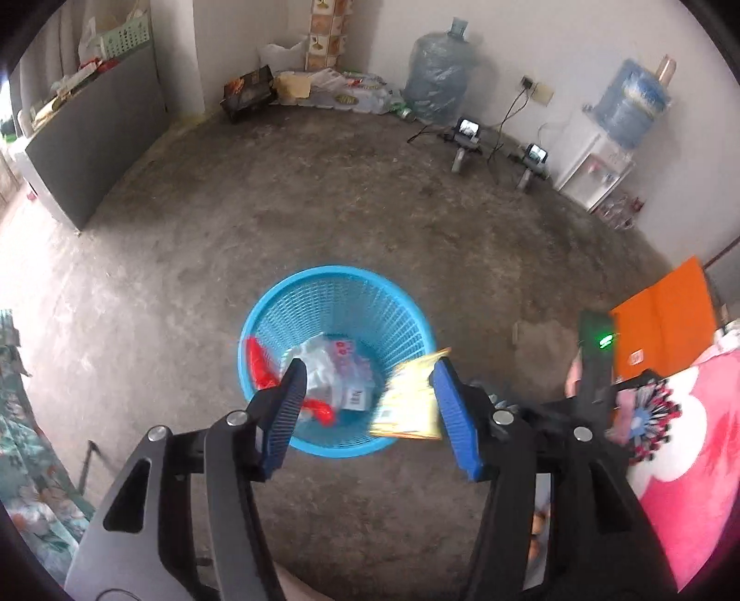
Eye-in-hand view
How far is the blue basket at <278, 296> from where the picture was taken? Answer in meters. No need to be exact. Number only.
0.37
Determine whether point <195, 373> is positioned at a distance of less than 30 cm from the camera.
No.
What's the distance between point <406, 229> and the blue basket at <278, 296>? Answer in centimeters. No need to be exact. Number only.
46
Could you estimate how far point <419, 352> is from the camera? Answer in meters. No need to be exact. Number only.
0.39
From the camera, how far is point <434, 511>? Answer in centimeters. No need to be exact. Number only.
45
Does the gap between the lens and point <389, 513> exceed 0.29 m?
Yes.
